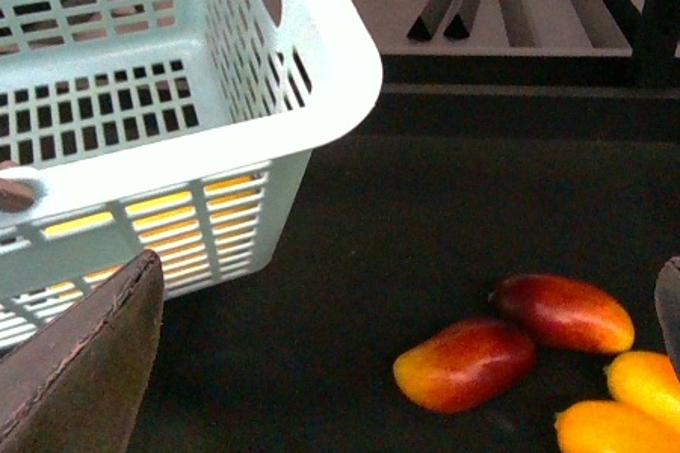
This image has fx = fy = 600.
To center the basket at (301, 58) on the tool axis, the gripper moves 1.3 inches to the left and 1.1 inches down.
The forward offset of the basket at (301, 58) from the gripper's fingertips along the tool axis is 6.4 inches.
